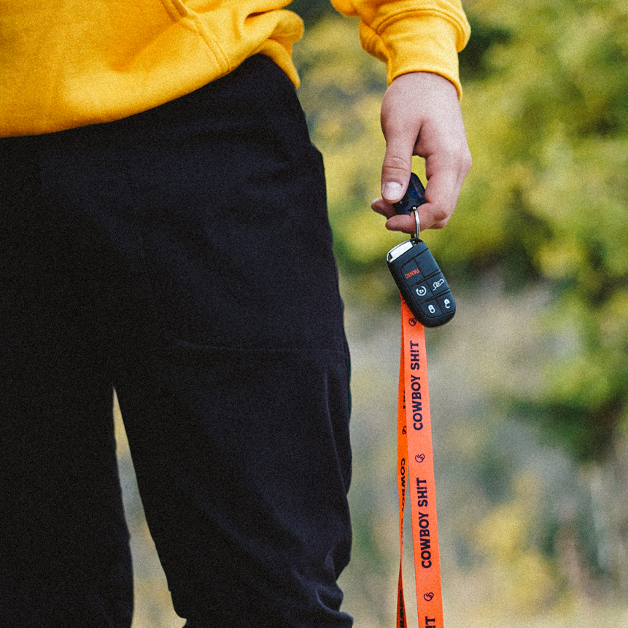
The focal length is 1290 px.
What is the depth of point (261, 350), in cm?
94.2
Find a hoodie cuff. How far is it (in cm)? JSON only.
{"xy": [419, 44], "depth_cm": 99.1}
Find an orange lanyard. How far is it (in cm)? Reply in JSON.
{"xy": [427, 599], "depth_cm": 102.4}
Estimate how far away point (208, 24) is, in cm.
92.8
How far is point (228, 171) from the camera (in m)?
0.944
